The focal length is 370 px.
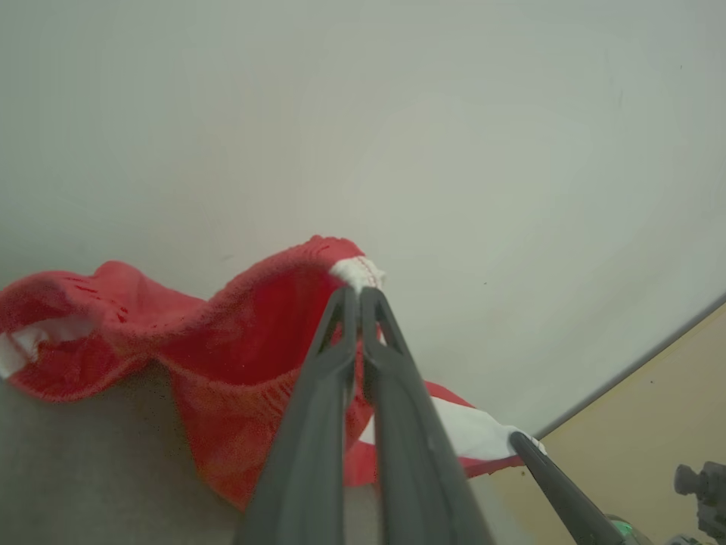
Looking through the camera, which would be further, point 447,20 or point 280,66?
point 447,20

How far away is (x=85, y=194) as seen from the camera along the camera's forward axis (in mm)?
319

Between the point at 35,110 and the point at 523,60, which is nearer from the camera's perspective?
the point at 35,110

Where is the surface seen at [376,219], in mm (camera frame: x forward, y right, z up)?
(473, 17, 69)

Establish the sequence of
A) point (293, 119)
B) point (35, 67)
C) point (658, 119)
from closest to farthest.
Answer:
point (35, 67)
point (293, 119)
point (658, 119)

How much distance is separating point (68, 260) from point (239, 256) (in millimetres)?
168

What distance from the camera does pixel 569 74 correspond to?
476 mm

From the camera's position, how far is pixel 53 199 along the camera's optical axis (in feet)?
1.02

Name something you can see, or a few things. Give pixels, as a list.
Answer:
- garment (221,355)

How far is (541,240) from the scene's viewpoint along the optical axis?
0.64 meters

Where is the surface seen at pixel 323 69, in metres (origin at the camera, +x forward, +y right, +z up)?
(0.353, -0.038, 0.195)

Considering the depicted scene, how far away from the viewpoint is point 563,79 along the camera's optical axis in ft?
1.56

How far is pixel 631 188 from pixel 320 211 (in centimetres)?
51.7

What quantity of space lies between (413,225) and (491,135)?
0.15 meters

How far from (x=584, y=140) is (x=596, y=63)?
0.335ft

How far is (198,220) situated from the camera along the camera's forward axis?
37.7cm

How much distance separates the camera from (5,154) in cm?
27.9

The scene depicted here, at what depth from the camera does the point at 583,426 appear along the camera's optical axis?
3.609 ft
